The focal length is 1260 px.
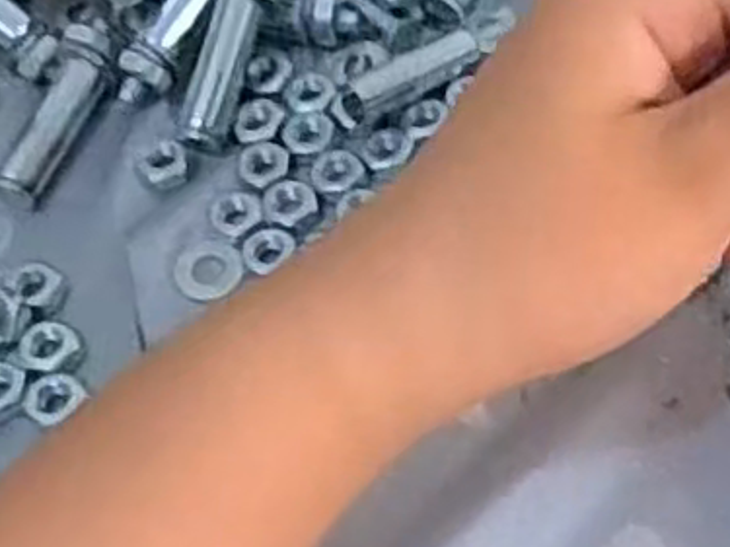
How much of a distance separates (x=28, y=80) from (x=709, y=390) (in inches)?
7.84

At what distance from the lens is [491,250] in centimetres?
21.0

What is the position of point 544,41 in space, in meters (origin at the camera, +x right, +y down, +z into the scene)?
(0.031, -0.039, 0.216)

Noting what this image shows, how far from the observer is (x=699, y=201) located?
0.206 m

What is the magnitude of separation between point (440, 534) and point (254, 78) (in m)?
0.137

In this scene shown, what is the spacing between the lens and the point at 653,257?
20.9 centimetres

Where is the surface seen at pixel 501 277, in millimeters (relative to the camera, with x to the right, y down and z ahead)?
(23, 1, 211)

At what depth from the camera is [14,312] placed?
319 millimetres

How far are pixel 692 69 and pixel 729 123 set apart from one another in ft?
0.057

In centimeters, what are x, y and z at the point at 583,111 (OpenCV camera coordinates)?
(3.7, -2.7, 21.1)

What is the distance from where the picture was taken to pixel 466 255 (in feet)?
0.692

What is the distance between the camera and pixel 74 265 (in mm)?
328

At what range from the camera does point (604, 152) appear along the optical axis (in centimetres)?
20.8

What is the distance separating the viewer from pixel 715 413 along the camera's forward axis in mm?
279

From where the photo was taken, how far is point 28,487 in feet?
0.727
